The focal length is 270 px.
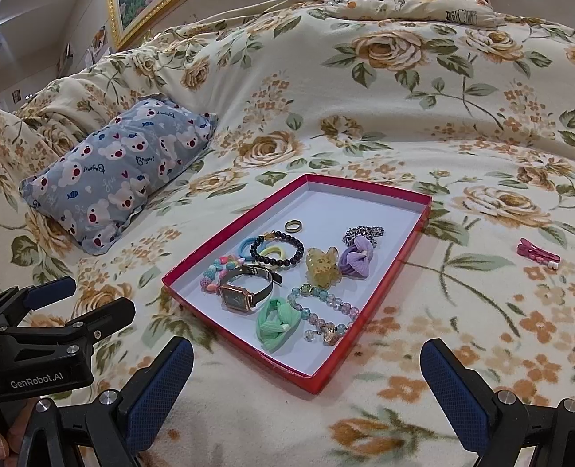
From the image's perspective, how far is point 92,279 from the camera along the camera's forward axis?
0.43 meters

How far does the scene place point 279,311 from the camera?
0.751 feet

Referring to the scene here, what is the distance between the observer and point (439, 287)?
22.8 cm

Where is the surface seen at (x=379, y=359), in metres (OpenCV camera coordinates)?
(0.068, 0.093, 0.180)

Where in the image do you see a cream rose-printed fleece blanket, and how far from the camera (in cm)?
(454, 142), 48.9 cm

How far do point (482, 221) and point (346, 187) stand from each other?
21.0cm

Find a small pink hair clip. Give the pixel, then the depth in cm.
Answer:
(537, 254), 21.0 cm

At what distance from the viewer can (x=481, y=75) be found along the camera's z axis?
41.3 centimetres

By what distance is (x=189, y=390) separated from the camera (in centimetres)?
17.9

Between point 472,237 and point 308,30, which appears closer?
point 472,237

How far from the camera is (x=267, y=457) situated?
12.4 cm

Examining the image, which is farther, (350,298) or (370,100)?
(370,100)

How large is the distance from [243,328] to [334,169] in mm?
389

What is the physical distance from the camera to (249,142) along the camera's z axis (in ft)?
2.28

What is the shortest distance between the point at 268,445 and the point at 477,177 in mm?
485

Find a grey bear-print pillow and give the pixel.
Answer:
[121,169]

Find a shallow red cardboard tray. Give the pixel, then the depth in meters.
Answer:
[228, 248], 0.352 meters

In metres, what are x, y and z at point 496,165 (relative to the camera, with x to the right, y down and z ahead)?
(0.392, -0.142, 0.396)

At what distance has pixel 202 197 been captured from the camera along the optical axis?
1.955ft

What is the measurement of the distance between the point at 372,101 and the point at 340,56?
0.459 ft

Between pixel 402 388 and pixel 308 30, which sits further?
pixel 308 30
